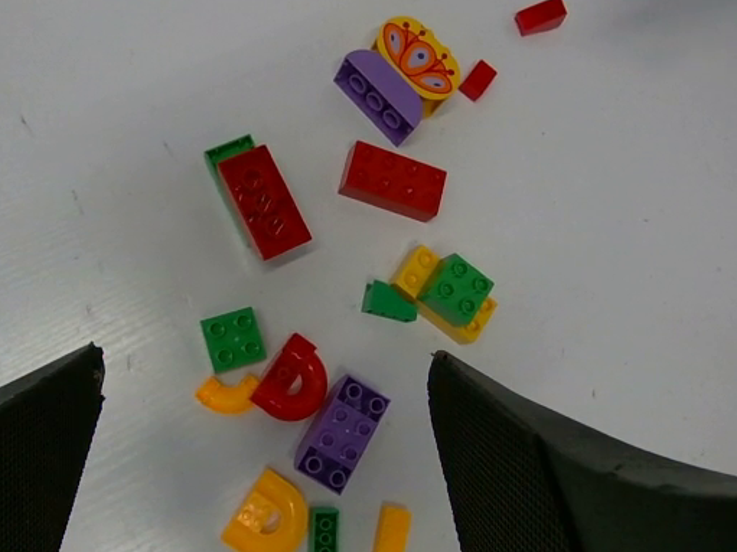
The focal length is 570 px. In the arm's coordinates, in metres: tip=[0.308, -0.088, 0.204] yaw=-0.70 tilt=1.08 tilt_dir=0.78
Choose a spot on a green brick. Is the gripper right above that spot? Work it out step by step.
Green brick: pixel (323, 519)
Spot straight below the gripper: (223, 382)
Error right in the picture ≈ 0.062 m
Error up in the picture ≈ -0.078 m
Picture right, in the arm's axes = (cos(yaw), sin(yaw)) = (cos(-0.70), sin(-0.70)) = (0.765, -0.644)
Picture up, in the arm's axes = (-sin(yaw), cos(yaw)) = (0.644, 0.765)
Move = error right × picture right + error up × picture up = 0.062 × (0.765, -0.644) + (-0.078) × (0.644, 0.765) = (-0.003, -0.100) m
Goal = tip + move = (0.308, -0.088) + (-0.003, -0.100) = (0.305, -0.188) m
Distance to move = √((-0.003)² + (-0.100)²) = 0.100 m
Lined up (within 0.02 m)? 0.100 ≥ 0.02, so no
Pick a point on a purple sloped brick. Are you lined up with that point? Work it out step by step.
Purple sloped brick: pixel (375, 87)
Spot straight below the gripper: (223, 382)
Error right in the picture ≈ 0.088 m
Error up in the picture ≈ 0.185 m
Picture right, in the arm's axes = (cos(yaw), sin(yaw)) = (cos(-0.70), sin(-0.70)) = (0.765, -0.644)
Picture up, in the arm's axes = (-sin(yaw), cos(yaw)) = (0.644, 0.765)
Move = error right × picture right + error up × picture up = 0.088 × (0.765, -0.644) + 0.185 × (0.644, 0.765) = (0.186, 0.085) m
Goal = tip + move = (0.308, -0.088) + (0.186, 0.085) = (0.494, -0.003) m
Distance to move = √(0.186² + 0.085²) = 0.205 m
Lined up (within 0.02 m)? 0.205 ≥ 0.02, so no
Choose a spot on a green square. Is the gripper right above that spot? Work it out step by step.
Green square: pixel (234, 340)
Spot straight below the gripper: (223, 382)
Error right in the picture ≈ 0.005 m
Error up in the picture ≈ 0.024 m
Picture right, in the arm's axes = (cos(yaw), sin(yaw)) = (cos(-0.70), sin(-0.70)) = (0.765, -0.644)
Picture up, in the arm's axes = (-sin(yaw), cos(yaw)) = (0.644, 0.765)
Move = error right × picture right + error up × picture up = 0.005 × (0.765, -0.644) + 0.024 × (0.644, 0.765) = (0.019, 0.015) m
Goal = tip + move = (0.308, -0.088) + (0.019, 0.015) = (0.327, -0.073) m
Distance to move = √(0.019² + 0.015²) = 0.024 m
Lined up (within 0.02 m)? 0.024 ≥ 0.02, so no
